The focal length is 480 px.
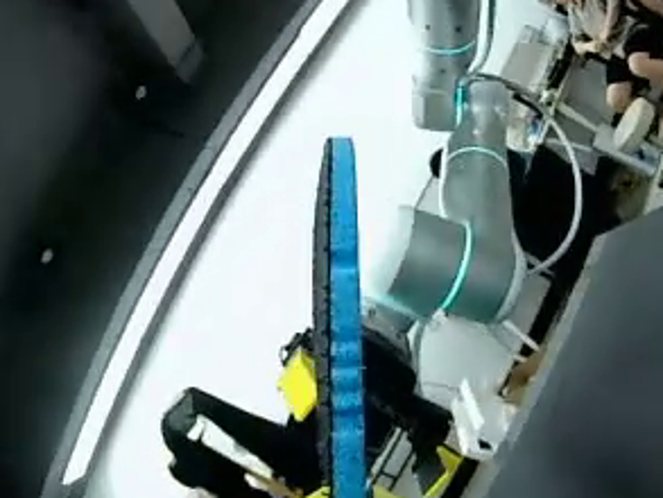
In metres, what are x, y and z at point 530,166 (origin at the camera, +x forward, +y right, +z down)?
(1.871, 0.828, -0.364)

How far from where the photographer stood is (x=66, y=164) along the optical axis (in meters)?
2.73

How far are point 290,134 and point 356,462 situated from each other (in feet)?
11.69

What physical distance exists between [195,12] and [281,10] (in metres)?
0.65

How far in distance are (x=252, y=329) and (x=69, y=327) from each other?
1333mm

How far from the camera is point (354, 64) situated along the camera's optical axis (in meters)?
3.59

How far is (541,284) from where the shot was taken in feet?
10.31

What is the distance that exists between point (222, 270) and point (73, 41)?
188.0 centimetres

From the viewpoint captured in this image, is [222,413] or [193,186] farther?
[193,186]

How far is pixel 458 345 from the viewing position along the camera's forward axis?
10.202 feet

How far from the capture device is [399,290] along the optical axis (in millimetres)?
482

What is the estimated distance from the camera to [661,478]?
390 mm

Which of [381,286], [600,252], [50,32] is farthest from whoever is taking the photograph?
[50,32]

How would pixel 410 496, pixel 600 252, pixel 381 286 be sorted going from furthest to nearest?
pixel 410 496 > pixel 600 252 > pixel 381 286

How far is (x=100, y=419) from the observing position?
2910 mm

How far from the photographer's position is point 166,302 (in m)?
3.36

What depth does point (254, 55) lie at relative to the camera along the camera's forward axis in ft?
10.85

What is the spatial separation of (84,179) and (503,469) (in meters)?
3.09

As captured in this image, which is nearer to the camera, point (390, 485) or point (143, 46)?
point (143, 46)

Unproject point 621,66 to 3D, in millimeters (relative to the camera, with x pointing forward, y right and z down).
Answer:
(2322, 1684, -1142)

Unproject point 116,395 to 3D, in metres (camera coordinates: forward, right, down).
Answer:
(3.252, -1.649, 1.063)

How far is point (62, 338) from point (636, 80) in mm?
4101

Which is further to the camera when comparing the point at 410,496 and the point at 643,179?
the point at 410,496
